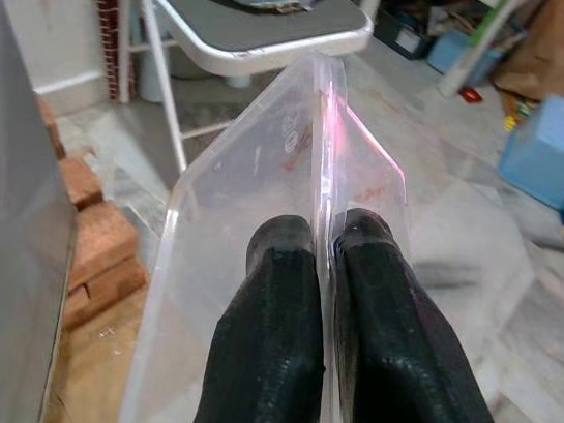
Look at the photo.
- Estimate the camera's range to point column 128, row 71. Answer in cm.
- 98.4 cm
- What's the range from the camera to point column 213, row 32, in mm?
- 632 mm
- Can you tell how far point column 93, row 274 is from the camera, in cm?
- 65.4 cm
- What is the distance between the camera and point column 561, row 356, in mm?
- 911 mm
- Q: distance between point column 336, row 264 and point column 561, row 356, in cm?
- 106.9 cm
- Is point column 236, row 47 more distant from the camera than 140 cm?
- no
